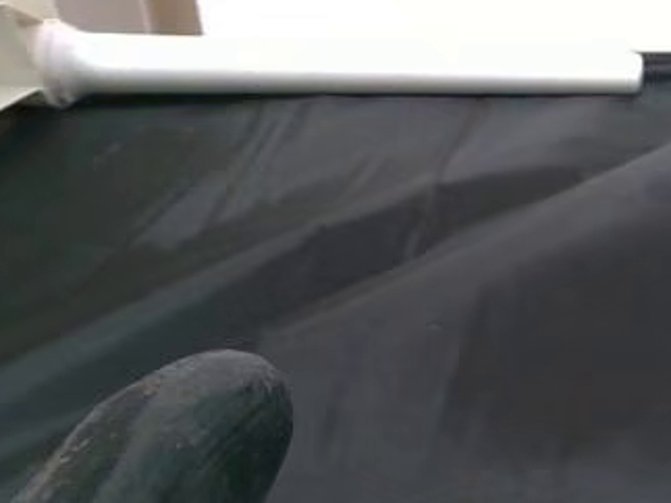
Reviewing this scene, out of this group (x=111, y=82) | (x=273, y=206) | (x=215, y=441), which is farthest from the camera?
(x=111, y=82)

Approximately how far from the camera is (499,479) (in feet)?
0.620

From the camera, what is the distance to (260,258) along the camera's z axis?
1.003ft

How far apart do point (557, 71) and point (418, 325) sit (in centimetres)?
24.0

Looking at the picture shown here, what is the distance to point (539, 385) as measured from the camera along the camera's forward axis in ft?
0.721

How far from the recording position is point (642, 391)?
212 millimetres

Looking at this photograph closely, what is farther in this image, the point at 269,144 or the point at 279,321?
the point at 269,144

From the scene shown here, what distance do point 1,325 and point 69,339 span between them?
0.091 feet

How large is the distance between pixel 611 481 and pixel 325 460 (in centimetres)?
6.8

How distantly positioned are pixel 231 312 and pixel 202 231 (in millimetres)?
72

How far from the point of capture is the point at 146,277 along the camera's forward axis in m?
0.301

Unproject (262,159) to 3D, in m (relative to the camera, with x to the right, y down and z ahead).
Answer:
(-0.033, -0.043, 0.409)

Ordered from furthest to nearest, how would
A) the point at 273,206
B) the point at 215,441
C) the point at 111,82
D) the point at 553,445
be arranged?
the point at 111,82 → the point at 273,206 → the point at 553,445 → the point at 215,441

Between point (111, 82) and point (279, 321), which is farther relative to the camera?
point (111, 82)

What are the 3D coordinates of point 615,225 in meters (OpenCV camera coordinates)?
(0.105, -0.010, 0.305)

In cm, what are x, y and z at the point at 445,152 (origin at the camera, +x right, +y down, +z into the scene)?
(5.2, -4.6, 39.6)

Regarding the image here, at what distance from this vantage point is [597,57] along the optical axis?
1.445ft

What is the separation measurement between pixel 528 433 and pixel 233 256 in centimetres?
14.3

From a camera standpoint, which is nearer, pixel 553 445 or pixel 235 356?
pixel 235 356

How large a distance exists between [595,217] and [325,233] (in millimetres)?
103

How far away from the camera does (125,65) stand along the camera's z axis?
496mm

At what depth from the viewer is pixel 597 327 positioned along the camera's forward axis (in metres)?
0.242

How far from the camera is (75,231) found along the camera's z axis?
0.347 m
